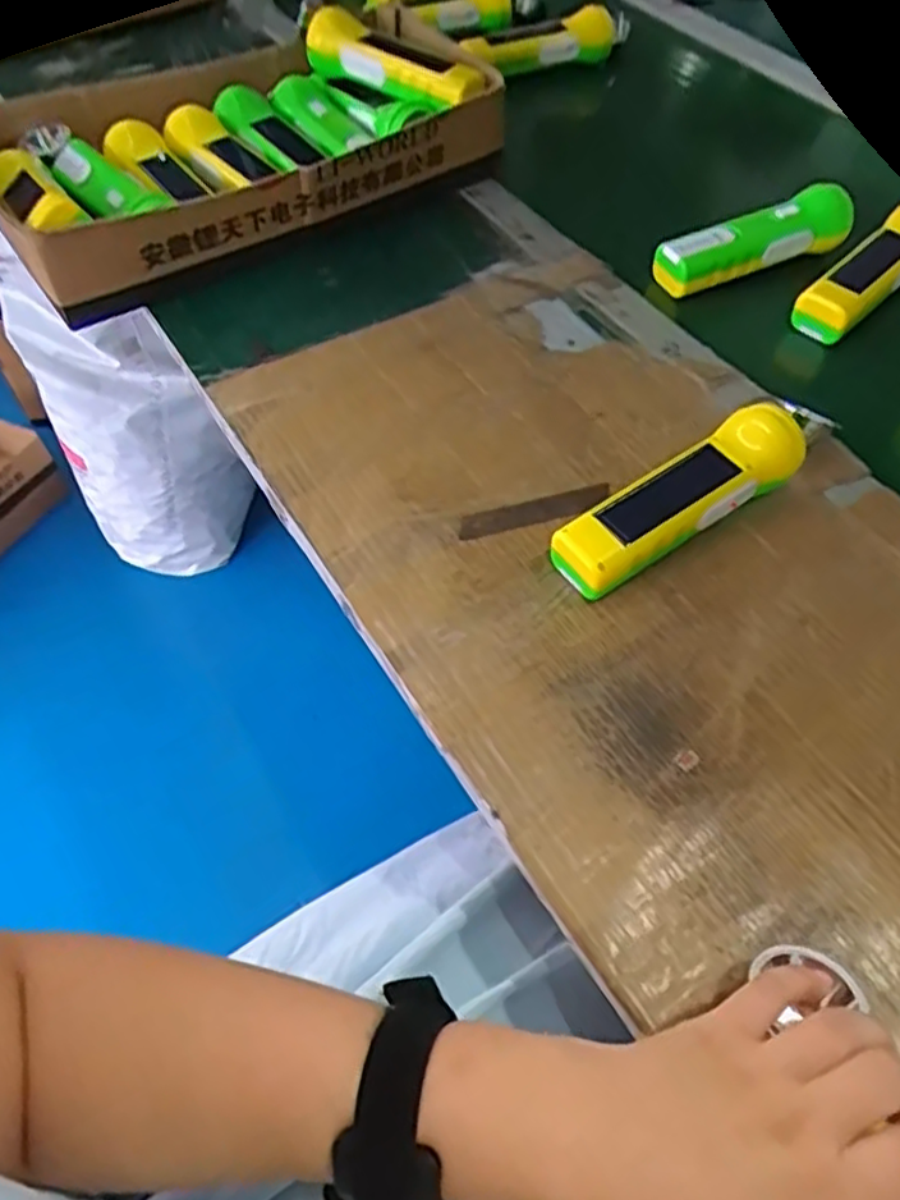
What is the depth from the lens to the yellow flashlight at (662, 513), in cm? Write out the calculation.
Edges: (563, 578), (797, 422)
Actual size parallel to the image plane: about 16.7 cm
Size in pixels = sqrt((797 - 563)^2 + (578 - 422)^2) = 281 px
Focal length: about 800 px
Distance = focal length * actual size / size in pixels = 800 * 16.7 / 281 = 47.5 cm
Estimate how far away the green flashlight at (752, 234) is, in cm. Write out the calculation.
Edges: (654, 280), (853, 203)
Actual size parallel to the image plane: about 17.3 cm
Size in pixels = sqrt((853 - 654)^2 + (280 - 203)^2) = 213 px
Distance = focal length * actual size / size in pixels = 800 * 17.3 / 213 = 65.0 cm
